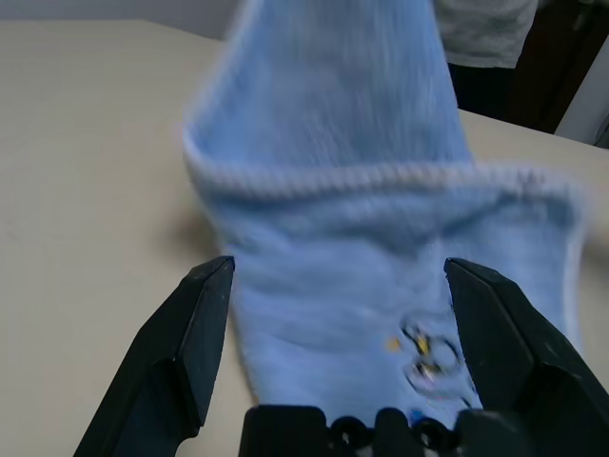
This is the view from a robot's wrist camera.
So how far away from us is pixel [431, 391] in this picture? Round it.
~19 centimeters
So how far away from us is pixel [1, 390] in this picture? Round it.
~17 centimeters
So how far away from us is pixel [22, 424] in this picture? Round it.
~16 centimeters
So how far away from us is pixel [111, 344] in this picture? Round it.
~19 centimeters
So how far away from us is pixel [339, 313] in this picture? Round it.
~23 centimeters
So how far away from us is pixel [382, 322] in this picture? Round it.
~23 centimeters
